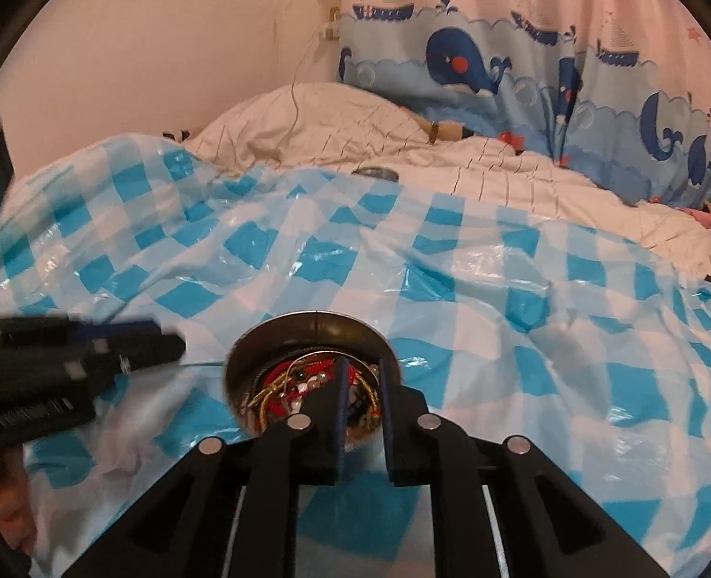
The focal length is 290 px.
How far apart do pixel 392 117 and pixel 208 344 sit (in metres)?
0.853

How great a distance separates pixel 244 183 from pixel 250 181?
0.043 feet

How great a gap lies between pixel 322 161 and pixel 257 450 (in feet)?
2.331

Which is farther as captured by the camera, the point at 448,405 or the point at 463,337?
the point at 463,337

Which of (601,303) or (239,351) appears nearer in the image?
(239,351)

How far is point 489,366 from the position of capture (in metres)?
0.201

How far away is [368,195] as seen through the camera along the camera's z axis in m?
0.470

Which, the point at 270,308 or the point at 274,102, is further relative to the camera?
the point at 274,102

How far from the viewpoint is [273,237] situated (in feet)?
1.069

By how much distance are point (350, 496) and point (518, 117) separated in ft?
3.119

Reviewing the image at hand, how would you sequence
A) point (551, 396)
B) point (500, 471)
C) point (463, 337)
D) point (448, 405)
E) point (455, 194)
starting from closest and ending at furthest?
1. point (500, 471)
2. point (551, 396)
3. point (448, 405)
4. point (463, 337)
5. point (455, 194)

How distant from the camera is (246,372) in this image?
157mm

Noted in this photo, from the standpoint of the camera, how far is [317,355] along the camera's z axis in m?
0.173

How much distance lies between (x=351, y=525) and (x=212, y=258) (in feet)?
0.902

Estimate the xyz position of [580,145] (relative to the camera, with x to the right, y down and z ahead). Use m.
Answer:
(0.647, -0.426, 0.569)

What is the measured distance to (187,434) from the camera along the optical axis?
0.148 meters

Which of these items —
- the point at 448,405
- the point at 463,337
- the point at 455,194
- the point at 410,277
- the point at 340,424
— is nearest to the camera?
the point at 340,424

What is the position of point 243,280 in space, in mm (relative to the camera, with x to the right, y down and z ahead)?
(-117, -9, 286)

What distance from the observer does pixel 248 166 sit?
62.0 centimetres

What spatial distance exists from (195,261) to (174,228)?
0.201m

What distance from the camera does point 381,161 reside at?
636mm

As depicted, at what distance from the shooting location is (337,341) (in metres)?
0.185

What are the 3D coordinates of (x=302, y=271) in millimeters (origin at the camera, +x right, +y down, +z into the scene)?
(-54, -18, 292)
